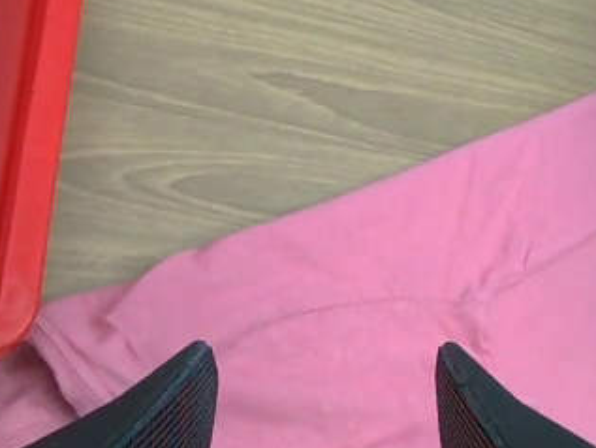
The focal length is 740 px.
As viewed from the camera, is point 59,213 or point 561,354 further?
point 561,354

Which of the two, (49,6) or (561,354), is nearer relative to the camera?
(49,6)

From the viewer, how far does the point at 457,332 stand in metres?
0.415

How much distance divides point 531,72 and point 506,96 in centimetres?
3.8

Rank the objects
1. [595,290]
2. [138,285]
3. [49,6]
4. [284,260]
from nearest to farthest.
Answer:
[49,6], [138,285], [284,260], [595,290]

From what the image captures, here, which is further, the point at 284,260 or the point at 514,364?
the point at 514,364

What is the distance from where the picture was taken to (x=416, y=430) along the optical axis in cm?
38.2

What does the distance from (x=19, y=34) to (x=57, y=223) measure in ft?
0.325

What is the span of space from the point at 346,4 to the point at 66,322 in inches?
10.66

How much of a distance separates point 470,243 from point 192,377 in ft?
1.117

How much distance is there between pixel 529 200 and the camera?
0.478m

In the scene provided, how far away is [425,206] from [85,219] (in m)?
0.193

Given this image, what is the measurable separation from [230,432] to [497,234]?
213 millimetres

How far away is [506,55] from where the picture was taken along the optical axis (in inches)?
20.62

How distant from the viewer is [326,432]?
1.185ft

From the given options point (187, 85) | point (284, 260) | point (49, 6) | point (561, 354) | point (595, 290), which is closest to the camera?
point (49, 6)

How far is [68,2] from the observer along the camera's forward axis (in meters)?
0.308

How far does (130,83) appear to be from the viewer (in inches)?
15.55

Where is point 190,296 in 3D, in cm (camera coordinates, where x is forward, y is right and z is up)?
(35.6, -5.1, -3.5)

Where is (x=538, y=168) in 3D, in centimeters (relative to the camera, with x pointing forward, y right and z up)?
(49.2, 16.4, 3.8)

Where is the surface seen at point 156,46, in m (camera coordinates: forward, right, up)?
(0.410, -0.076, 0.096)

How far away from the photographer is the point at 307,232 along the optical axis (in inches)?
15.52

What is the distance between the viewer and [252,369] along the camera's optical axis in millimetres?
357
